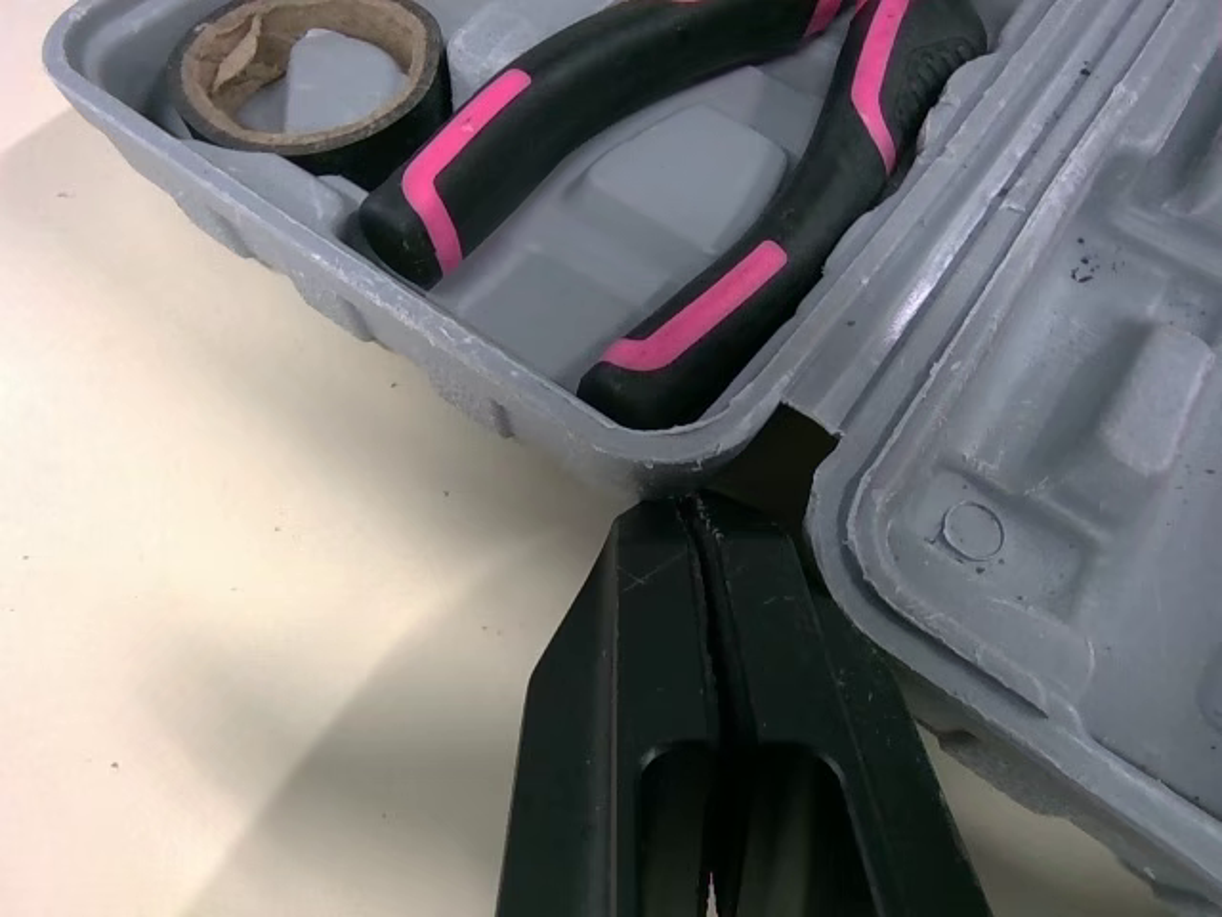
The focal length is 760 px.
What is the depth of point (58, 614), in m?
0.093
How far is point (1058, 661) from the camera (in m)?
0.074
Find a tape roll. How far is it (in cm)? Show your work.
Pixel: (405, 92)
Edges: (170, 94), (447, 94)
Size in the image = 447 - 170 = 277 px
Real size ≈ 4.1 cm
Depth = focal length * real size / size in the image = 760 * 4.1 / 277 = 11.2 cm
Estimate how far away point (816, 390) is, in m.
0.089
